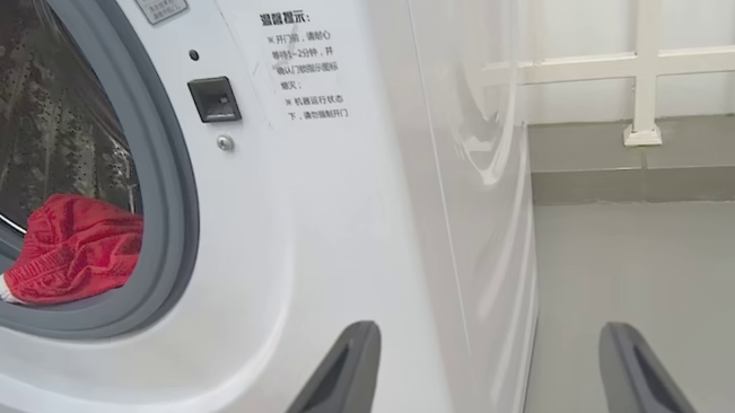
<question>The spot at column 334, row 240 is it farther from camera than the spot at column 720, row 284? Reply YES or NO.</question>
<answer>NO</answer>
<question>What's the distance to the spot at column 173, row 168 from the camera position (metres)?</question>
<answer>0.338 metres</answer>
<question>Please give distance of the spot at column 197, row 125 from the spot at column 173, row 168. Report lengths in metres.</question>
<answer>0.033 metres</answer>
